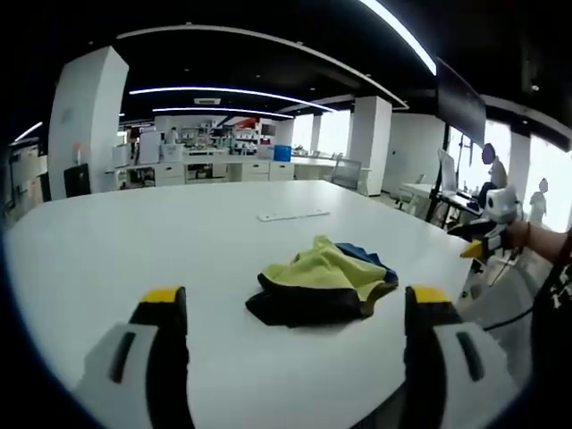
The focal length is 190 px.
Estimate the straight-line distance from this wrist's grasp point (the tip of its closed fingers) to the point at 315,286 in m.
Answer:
0.190

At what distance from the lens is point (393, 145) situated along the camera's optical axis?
4833 mm

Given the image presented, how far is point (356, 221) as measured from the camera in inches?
28.03

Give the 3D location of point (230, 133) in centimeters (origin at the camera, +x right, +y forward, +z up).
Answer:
(-207.2, 556.1, 250.5)

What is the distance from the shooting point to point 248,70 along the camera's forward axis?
315.6 centimetres

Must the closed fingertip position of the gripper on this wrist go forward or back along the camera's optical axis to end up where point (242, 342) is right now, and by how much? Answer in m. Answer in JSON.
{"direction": "forward", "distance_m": 0.087}

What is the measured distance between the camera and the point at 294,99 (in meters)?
5.011

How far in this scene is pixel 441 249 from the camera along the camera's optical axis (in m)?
0.517

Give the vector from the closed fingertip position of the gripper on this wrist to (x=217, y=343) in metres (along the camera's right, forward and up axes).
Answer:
(-0.104, 0.076, -0.137)

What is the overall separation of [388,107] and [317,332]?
5.342 meters

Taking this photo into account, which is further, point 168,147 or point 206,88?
point 206,88

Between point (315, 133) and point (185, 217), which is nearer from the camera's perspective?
point (185, 217)

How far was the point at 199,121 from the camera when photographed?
18.613 feet

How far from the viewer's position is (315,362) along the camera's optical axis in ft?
0.631

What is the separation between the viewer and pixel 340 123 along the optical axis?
18.161 ft

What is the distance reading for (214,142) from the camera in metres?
5.311

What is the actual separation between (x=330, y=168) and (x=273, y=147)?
111.3 cm

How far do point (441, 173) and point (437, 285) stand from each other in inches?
28.94

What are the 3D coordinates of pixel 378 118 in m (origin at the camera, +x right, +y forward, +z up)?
(2.091, 3.924, 2.268)

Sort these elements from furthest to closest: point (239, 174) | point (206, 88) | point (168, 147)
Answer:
1. point (206, 88)
2. point (239, 174)
3. point (168, 147)

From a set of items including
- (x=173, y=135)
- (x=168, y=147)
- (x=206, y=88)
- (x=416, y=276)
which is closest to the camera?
(x=416, y=276)

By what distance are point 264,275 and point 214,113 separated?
716.9cm

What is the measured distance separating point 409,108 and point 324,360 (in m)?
6.061

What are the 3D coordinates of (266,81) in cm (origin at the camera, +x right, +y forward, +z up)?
(-67.0, 388.3, 320.4)

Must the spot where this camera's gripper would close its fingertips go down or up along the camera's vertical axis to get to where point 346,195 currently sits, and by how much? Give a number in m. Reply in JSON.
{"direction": "up", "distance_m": 0.141}

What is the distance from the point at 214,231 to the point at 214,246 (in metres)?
0.081
